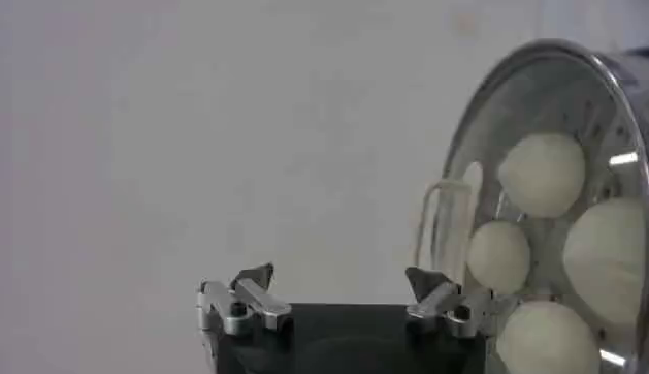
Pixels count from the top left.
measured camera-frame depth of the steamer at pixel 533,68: 0.271 m
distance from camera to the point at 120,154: 0.592 m
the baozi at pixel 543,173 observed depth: 0.271 m
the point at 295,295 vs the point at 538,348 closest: the point at 538,348
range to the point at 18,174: 0.574 m
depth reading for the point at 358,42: 0.620 m
